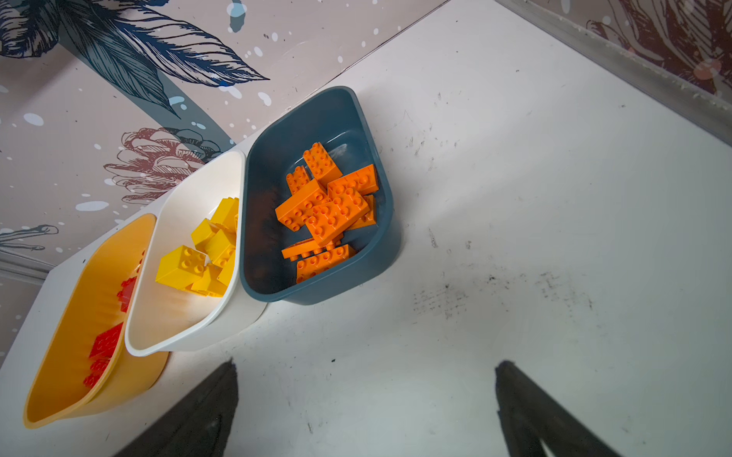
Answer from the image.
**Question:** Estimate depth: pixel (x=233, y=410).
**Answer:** 94 mm

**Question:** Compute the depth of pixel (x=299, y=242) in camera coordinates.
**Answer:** 324 mm

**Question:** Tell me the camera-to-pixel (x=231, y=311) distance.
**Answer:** 258 mm

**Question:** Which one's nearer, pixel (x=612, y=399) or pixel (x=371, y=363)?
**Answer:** pixel (x=612, y=399)

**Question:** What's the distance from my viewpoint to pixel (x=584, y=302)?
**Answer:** 186 mm

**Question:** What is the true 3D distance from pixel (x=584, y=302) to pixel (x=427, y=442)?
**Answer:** 147 mm

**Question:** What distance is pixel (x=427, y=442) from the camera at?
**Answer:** 188 mm

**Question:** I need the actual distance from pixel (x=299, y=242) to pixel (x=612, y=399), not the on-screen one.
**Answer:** 297 mm

